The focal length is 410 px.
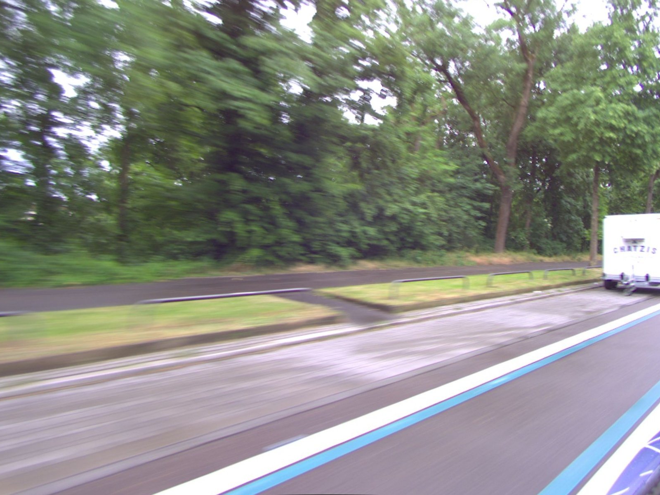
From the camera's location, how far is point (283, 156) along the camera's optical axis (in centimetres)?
1299

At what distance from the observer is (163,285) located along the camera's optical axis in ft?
33.1

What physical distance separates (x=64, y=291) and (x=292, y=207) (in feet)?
23.6

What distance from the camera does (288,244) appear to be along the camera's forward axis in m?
13.5

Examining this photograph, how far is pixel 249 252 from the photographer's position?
12941mm

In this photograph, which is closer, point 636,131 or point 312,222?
point 312,222

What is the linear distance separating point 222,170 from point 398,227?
803 centimetres

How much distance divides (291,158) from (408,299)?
611cm

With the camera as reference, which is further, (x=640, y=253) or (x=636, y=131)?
(x=636, y=131)

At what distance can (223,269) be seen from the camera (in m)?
12.8

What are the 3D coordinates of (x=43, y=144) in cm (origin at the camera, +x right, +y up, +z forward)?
(-1455, 504, 2064)

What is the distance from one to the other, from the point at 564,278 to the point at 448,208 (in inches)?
218

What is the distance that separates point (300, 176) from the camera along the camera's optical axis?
1467 cm

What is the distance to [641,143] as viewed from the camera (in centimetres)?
1774

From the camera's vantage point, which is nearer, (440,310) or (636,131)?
(440,310)

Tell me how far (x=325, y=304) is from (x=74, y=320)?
414 cm

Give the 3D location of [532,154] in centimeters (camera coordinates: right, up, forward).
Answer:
(1484, 661, 3005)

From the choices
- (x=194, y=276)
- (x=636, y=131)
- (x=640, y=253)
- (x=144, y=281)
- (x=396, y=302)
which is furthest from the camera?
(x=636, y=131)

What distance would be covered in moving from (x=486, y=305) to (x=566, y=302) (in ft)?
8.66

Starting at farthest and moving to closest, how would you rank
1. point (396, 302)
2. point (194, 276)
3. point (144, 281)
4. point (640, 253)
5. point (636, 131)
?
point (636, 131) → point (640, 253) → point (194, 276) → point (144, 281) → point (396, 302)

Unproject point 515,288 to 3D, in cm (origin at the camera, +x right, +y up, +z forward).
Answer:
(531, -115, 1178)

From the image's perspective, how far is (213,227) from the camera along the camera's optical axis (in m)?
12.8

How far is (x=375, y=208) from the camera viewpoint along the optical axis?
1643 cm
